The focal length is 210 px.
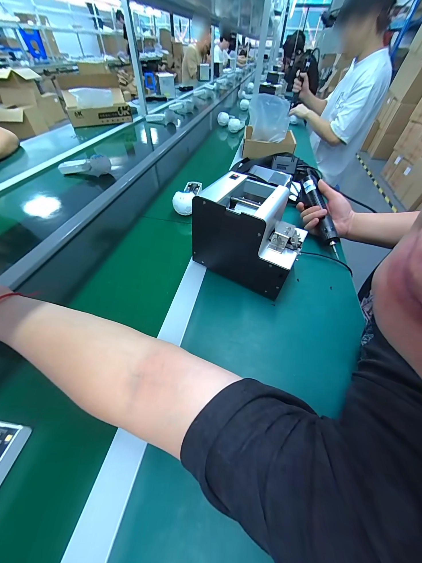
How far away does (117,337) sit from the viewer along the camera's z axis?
25.0cm

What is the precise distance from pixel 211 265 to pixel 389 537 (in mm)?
355

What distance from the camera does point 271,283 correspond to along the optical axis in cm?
35.5

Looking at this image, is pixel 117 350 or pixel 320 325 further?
pixel 320 325

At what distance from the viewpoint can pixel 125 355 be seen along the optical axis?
0.767ft

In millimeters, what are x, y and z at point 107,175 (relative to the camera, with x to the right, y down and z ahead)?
(-388, -396, 772)

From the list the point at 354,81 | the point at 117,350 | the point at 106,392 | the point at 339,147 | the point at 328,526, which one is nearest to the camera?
the point at 328,526

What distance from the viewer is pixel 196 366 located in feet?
0.722

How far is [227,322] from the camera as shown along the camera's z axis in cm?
34.8

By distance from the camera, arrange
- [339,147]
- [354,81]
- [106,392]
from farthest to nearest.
[339,147]
[354,81]
[106,392]

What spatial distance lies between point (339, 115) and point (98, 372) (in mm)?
1461

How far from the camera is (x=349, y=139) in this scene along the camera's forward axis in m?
1.079

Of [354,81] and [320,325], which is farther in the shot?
[354,81]

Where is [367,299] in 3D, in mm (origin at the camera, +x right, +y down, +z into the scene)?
(280, 32, 369)

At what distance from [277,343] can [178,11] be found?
2.432 meters

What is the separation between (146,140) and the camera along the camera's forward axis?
1312 millimetres

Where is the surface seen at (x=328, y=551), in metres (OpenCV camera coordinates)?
(0.069, 0.159, 0.121)

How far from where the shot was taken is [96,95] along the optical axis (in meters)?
1.042

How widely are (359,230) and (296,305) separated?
0.259 metres

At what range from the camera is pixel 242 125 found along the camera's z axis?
1109 mm

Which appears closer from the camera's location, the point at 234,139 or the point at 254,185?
the point at 254,185

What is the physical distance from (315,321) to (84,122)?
1487 millimetres

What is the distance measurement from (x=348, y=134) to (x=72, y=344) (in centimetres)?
144.3
